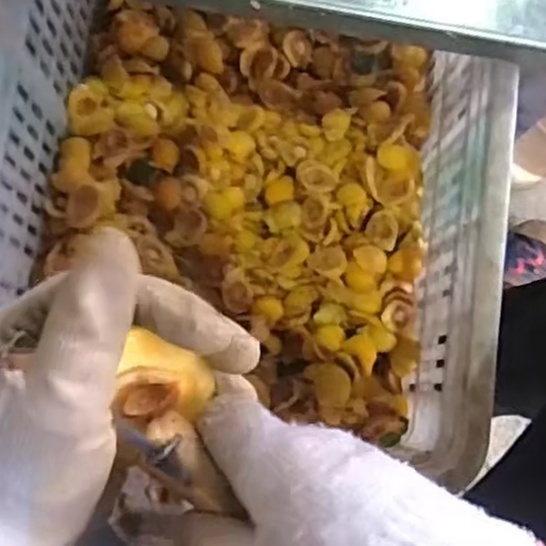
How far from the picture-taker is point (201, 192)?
2.294 feet

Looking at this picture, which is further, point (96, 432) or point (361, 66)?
point (361, 66)

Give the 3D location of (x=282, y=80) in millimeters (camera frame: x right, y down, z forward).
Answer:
(10, -197, 740)

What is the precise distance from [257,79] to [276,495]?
0.59 m

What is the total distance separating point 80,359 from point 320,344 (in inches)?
15.54

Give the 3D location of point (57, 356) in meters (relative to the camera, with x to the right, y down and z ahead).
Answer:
(-0.070, 0.027, 0.235)

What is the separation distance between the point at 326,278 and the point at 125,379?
1.310ft

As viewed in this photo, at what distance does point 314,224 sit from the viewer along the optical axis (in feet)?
2.15

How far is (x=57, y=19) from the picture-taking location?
63.7 cm

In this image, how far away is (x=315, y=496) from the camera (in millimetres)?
224

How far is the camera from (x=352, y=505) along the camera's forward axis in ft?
0.73

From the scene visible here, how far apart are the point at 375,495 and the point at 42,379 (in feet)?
0.37

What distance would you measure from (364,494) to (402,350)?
39.7 centimetres

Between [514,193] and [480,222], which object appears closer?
[480,222]

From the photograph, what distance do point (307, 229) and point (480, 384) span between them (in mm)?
245

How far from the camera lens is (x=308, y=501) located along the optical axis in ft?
0.73

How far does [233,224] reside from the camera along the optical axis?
2.245 ft

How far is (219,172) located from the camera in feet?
2.33

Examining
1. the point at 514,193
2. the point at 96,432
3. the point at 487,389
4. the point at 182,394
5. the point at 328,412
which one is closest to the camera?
the point at 96,432

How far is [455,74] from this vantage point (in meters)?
0.61

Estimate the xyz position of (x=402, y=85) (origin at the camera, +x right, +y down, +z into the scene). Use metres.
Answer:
(0.127, -0.183, 0.700)

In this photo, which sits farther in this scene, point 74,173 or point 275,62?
point 275,62

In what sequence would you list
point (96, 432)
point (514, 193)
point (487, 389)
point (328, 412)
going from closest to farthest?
point (96, 432)
point (487, 389)
point (328, 412)
point (514, 193)
